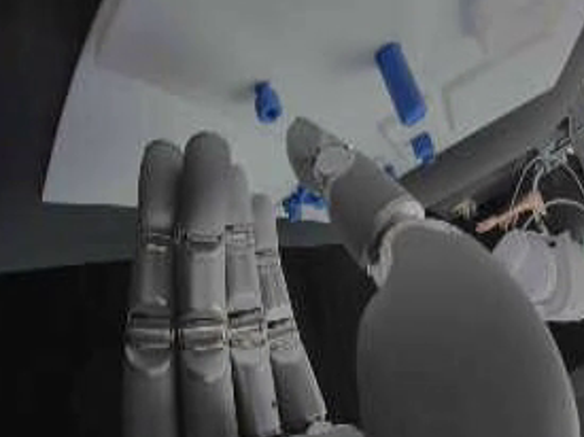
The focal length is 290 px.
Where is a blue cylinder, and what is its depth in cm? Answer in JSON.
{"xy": [404, 94], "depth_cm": 13.4}
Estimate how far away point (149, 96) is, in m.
0.108
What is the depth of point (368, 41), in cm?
14.1
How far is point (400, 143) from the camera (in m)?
0.288
